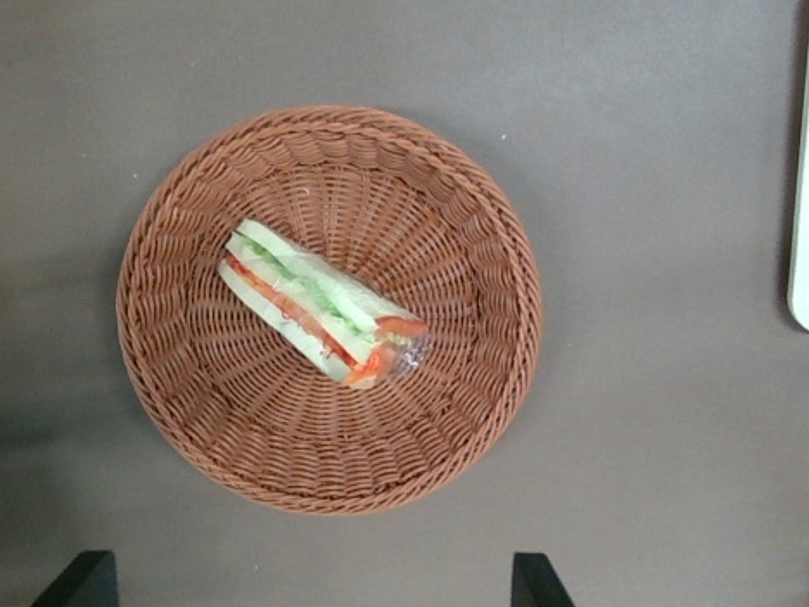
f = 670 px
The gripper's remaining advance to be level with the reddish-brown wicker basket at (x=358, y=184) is 33.4 centimeters.
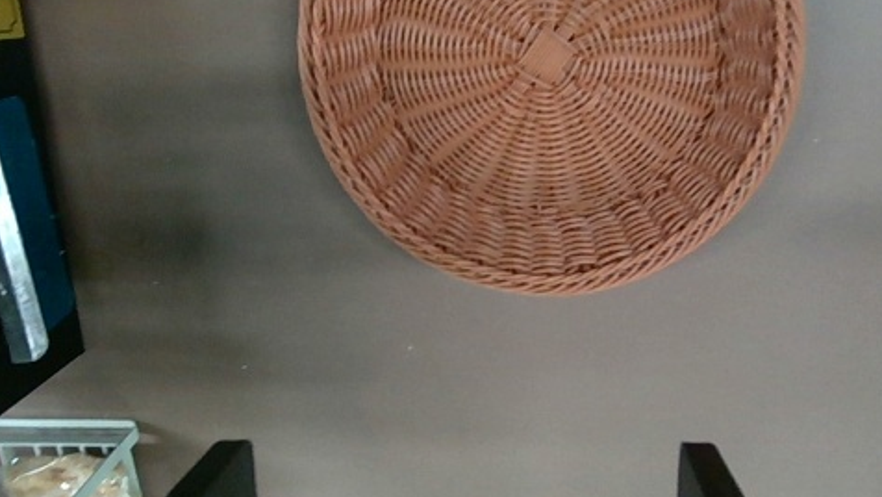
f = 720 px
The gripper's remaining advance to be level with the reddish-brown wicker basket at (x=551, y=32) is 31.4 centimeters.
